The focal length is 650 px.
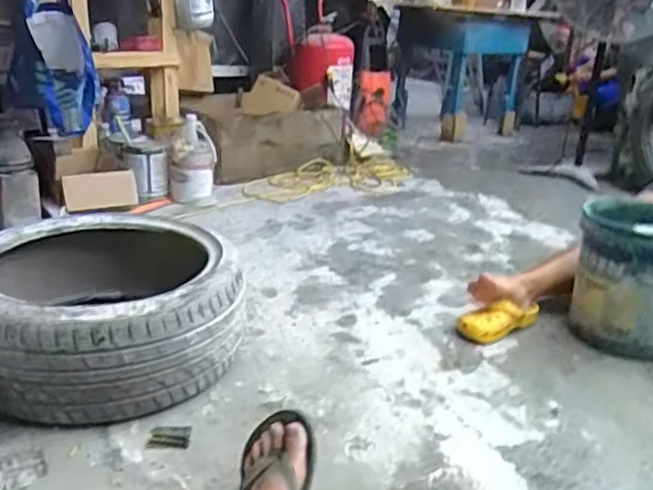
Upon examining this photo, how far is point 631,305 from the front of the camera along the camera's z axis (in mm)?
1480

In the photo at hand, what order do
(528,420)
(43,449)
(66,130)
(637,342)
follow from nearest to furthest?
(43,449) → (528,420) → (637,342) → (66,130)

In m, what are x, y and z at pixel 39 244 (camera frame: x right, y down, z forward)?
(-0.657, -0.001, 1.487)

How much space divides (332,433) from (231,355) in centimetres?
27.8

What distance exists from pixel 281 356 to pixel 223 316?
23.9 cm

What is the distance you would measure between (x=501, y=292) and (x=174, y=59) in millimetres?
1671

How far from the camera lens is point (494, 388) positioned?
1.387 meters

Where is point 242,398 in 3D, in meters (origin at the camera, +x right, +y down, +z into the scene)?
(-0.170, 0.309, 1.314)

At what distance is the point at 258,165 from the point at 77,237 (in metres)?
1.270

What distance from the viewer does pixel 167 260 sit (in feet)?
5.074

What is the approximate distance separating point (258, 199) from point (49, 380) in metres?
1.432

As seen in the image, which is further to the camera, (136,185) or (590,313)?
(136,185)

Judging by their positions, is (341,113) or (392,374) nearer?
(392,374)

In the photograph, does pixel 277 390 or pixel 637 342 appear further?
pixel 637 342

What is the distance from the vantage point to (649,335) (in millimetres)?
1474

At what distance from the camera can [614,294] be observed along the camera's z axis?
59.08 inches

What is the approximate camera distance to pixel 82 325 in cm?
112.2

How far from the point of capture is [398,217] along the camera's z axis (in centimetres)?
239.2

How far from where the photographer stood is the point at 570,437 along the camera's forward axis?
49.16 inches

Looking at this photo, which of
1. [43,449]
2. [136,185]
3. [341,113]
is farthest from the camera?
[341,113]

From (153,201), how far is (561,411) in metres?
1.615

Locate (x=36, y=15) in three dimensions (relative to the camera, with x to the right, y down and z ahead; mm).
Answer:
(-808, -637, 1806)

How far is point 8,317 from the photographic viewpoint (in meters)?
1.119
